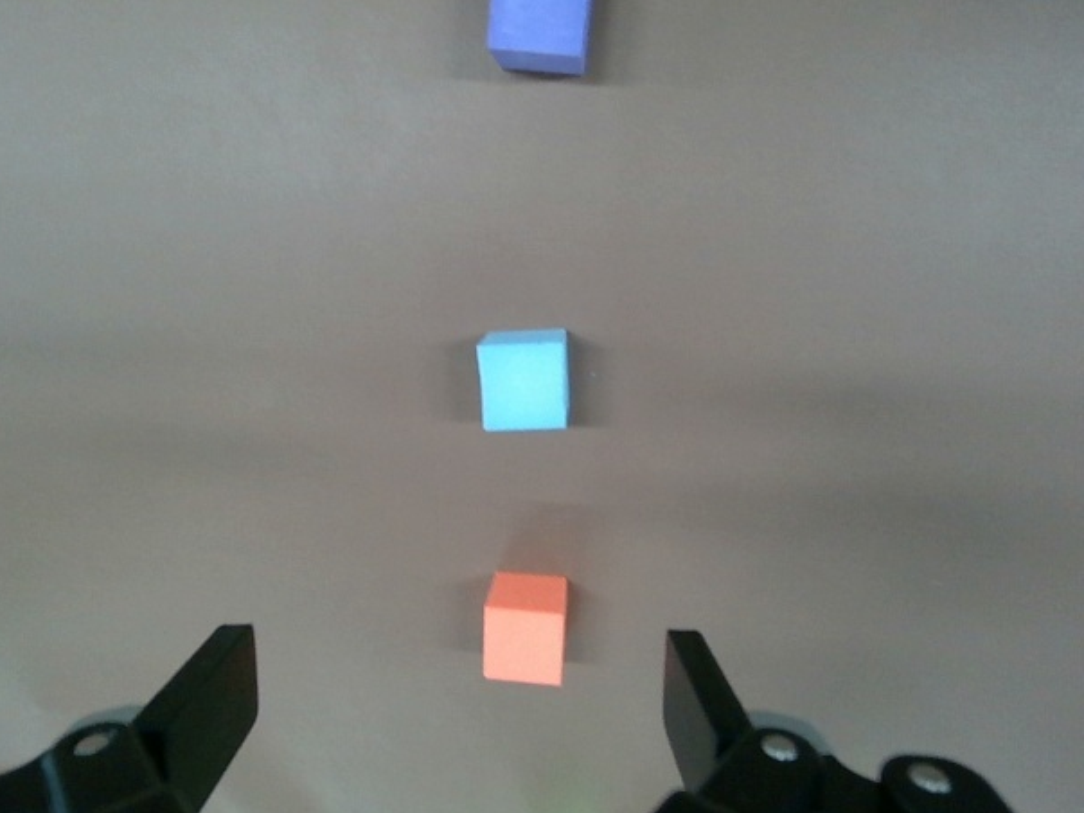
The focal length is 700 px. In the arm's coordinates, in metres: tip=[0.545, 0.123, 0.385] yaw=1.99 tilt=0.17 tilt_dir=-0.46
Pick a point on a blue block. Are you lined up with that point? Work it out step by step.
Blue block: at (524, 378)
Where the gripper would land: (553, 373)
Offset right in the image ≈ -0.021 m
Offset up in the image ≈ -0.004 m
Image right, in the arm's axes = (cos(yaw), sin(yaw)) = (cos(1.99), sin(1.99)) = (-0.407, 0.913)
Image up, in the arm's axes = (-sin(yaw), cos(yaw)) = (-0.913, -0.407)
Move = offset right × image right + offset up × image up = -0.021 × (-0.407, 0.913) + (-0.004) × (-0.913, -0.407) = (0.012, -0.018) m
Goal = tip + move = (0.545, 0.123) + (0.012, -0.018) = (0.557, 0.105) m
Distance to move = √(0.012² + (-0.018)²) = 0.022 m
Lined up (within 0.02 m)? 0.022 ≥ 0.02, so no
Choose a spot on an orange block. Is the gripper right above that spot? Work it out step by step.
Orange block: at (527, 626)
Where the gripper would land: (553, 373)
Offset right in the image ≈ -0.020 m
Offset up in the image ≈ -0.200 m
Image right, in the arm's axes = (cos(yaw), sin(yaw)) = (cos(1.99), sin(1.99)) = (-0.407, 0.913)
Image up, in the arm's axes = (-sin(yaw), cos(yaw)) = (-0.913, -0.407)
Move = offset right × image right + offset up × image up = -0.020 × (-0.407, 0.913) + (-0.200) × (-0.913, -0.407) = (0.191, 0.063) m
Goal = tip + move = (0.545, 0.123) + (0.191, 0.063) = (0.736, 0.186) m
Distance to move = √(0.191² + 0.063²) = 0.201 m
Lined up (within 0.02 m)? 0.201 ≥ 0.02, so no
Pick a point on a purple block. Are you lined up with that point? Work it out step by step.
Purple block: at (542, 13)
Where the gripper would land: (553, 373)
Offset right in the image ≈ -0.007 m
Offset up in the image ≈ 0.228 m
Image right, in the arm's axes = (cos(yaw), sin(yaw)) = (cos(1.99), sin(1.99)) = (-0.407, 0.913)
Image up, in the arm's axes = (-sin(yaw), cos(yaw)) = (-0.913, -0.407)
Move = offset right × image right + offset up × image up = -0.007 × (-0.407, 0.913) + 0.228 × (-0.913, -0.407) = (-0.205, -0.099) m
Goal = tip + move = (0.545, 0.123) + (-0.205, -0.099) = (0.340, 0.024) m
Distance to move = √((-0.205)² + (-0.099)²) = 0.228 m
Lined up (within 0.02 m)? 0.228 ≥ 0.02, so no
